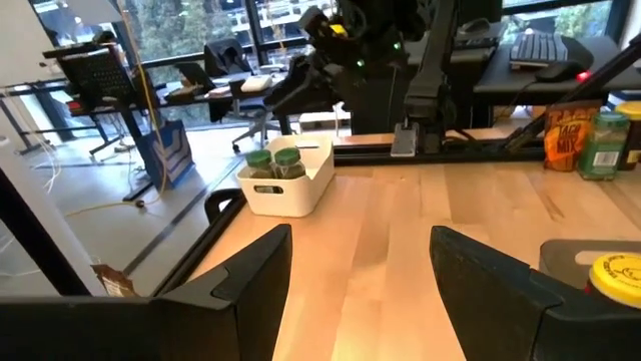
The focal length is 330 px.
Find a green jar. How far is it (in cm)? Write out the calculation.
Position in the image: (258, 158)
Edge pixels: (257, 150), (263, 178)
Size in the image = √((263 − 257)² + (178 − 150)²) = 29 px
True size ≈ 5.0 cm
Depth = focal length × true size ÷ size in the image = 330 × 5.0 ÷ 29 = 56.9 cm
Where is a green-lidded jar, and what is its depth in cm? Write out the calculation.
Position in the image: (599, 158)
Edge pixels: (593, 180), (613, 113)
Size in the image = √((613 − 593)² + (180 − 113)²) = 70 px
True size ≈ 11.1 cm
Depth = focal length × true size ÷ size in the image = 330 × 11.1 ÷ 70 = 52.3 cm
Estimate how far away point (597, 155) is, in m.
0.523
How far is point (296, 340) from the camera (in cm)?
36.9
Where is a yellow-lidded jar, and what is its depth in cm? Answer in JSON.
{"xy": [615, 271], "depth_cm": 24.9}
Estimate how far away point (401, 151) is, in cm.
69.7
